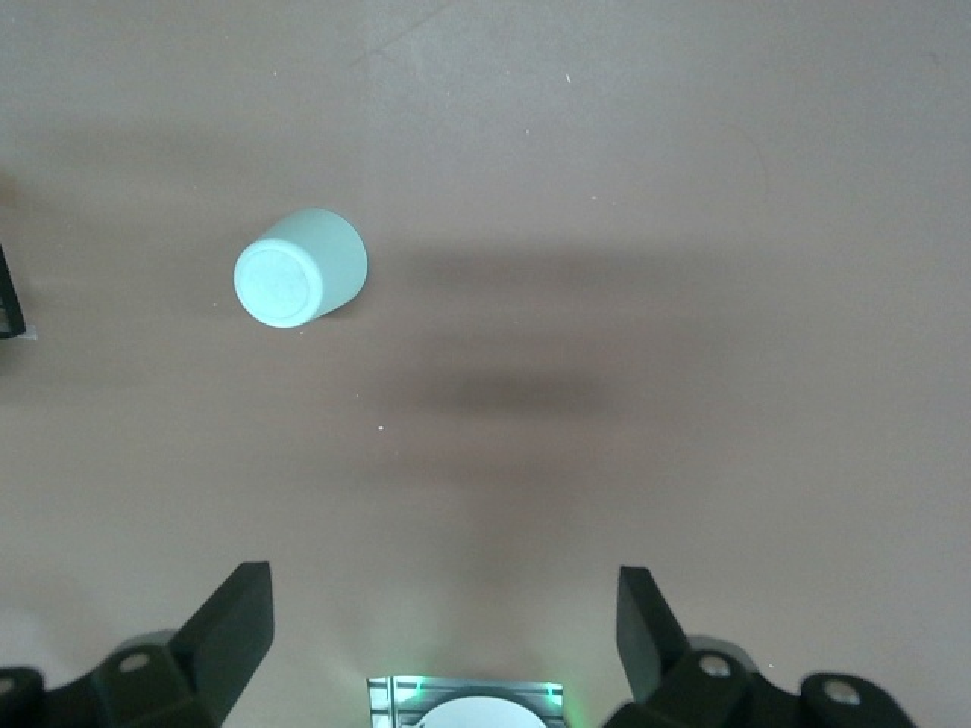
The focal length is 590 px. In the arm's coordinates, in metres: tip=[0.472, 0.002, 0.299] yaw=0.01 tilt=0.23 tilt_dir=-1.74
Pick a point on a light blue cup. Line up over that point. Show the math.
Light blue cup: at (305, 266)
Going straight down, the gripper lands at: (486, 312)
Error right in the image ~ -0.106 m
Error up in the image ~ 0.051 m
Image right, in the arm's axes = (cos(yaw), sin(yaw)) = (cos(0.01), sin(0.01)) = (1.000, 0.010)
Image up, in the arm's axes = (-sin(yaw), cos(yaw)) = (-0.010, 1.000)
Move = error right * image right + error up * image up = -0.106 * (1.000, 0.010) + 0.051 * (-0.010, 1.000) = (-0.107, 0.050) m
Goal = tip + move = (0.472, 0.002) + (-0.107, 0.050) = (0.365, 0.052) m
Distance to move = sqrt((-0.107)**2 + 0.050**2) = 0.118 m
Lined up to begin with (within 0.02 m)? 0.118 >= 0.02, so no
